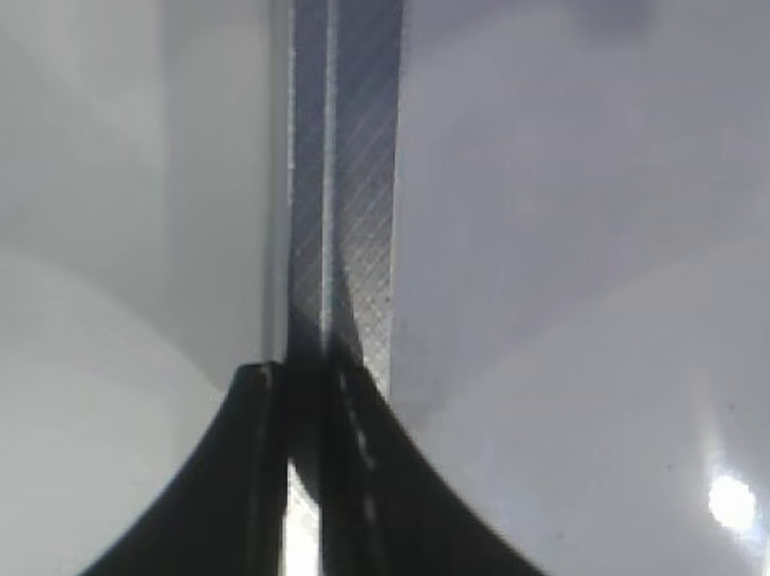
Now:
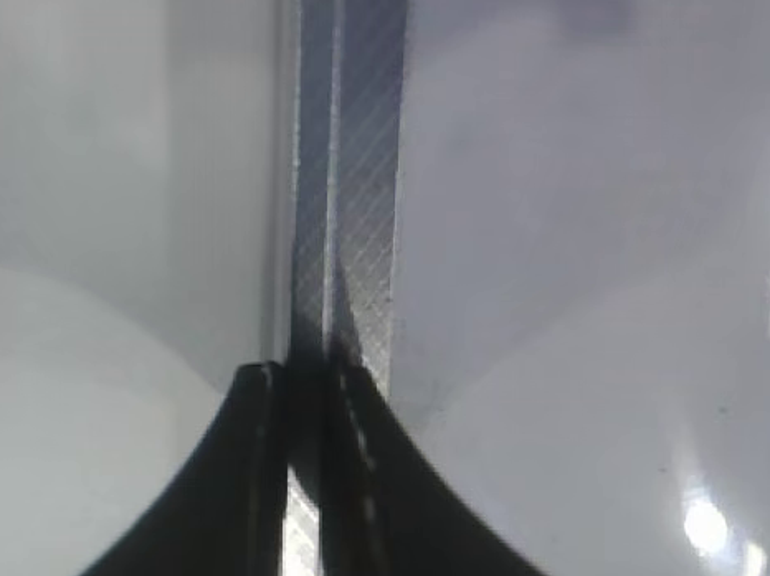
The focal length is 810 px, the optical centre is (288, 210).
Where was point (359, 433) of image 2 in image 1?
on the gripper
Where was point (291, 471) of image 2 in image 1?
moved
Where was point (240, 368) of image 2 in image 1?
on the gripper
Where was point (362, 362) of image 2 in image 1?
moved
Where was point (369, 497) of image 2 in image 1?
on the gripper
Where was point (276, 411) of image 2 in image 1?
on the gripper
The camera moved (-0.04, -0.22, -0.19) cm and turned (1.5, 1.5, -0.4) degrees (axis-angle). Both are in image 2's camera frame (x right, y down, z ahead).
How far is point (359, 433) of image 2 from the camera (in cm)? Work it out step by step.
In image 1: it moves with the camera, so can't triangulate
Depth: about 9.5 cm
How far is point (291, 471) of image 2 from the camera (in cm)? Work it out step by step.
In image 1: it moved, so can't triangulate
Depth: about 11.4 cm
